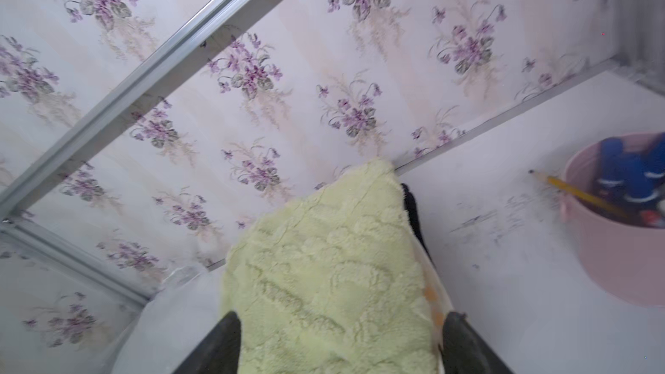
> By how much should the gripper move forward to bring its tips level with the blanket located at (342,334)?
10 centimeters
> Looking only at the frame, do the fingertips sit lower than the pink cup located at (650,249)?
yes
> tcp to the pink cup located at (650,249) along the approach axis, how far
10 centimeters
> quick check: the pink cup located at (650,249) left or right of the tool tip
right
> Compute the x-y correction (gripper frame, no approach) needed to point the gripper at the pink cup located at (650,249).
right by 23 centimeters; down by 6 centimeters
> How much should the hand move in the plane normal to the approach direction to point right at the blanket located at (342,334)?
right by 1 centimeter, then down by 15 centimeters
